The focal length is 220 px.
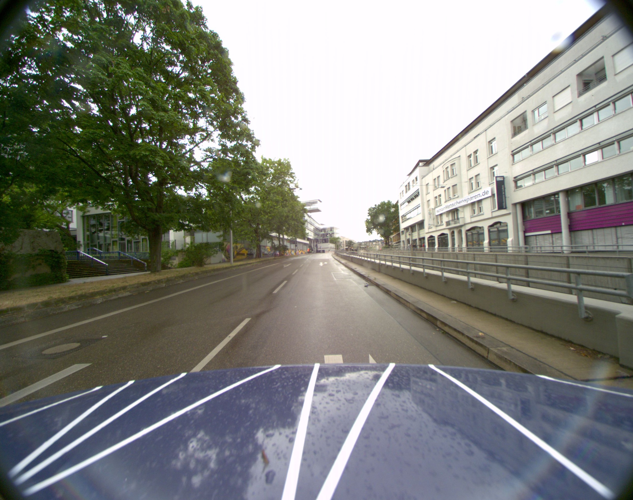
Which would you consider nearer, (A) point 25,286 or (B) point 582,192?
(A) point 25,286

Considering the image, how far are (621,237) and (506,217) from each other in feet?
32.0

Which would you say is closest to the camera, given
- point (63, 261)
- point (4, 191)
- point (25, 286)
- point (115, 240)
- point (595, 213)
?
point (4, 191)

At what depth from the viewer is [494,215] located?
28.5 m

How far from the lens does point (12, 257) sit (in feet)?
41.3

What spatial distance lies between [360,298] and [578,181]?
2529cm

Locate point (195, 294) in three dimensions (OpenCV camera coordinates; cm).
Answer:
(-503, 174, 917)

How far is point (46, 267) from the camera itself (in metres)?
14.1

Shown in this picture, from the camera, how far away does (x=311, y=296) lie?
7.84 m

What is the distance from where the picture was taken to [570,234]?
20783 millimetres

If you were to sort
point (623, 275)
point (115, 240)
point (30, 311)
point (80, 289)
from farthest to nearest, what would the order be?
point (115, 240) > point (80, 289) > point (623, 275) > point (30, 311)

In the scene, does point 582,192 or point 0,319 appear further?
point 582,192

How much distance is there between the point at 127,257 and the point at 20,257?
15462 mm

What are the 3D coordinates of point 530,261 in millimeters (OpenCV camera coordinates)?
(11284, 463, 11771)

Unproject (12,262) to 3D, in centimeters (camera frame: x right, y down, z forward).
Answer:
(-1738, 56, 1267)

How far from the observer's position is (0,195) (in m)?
7.12

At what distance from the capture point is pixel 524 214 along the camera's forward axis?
25.3 metres

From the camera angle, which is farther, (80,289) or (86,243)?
(86,243)

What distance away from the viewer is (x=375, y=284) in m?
9.11

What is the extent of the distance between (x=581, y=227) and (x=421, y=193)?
2848 cm

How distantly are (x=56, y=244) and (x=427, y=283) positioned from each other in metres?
22.1

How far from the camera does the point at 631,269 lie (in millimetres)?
7966

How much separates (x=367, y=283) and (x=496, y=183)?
2659 centimetres
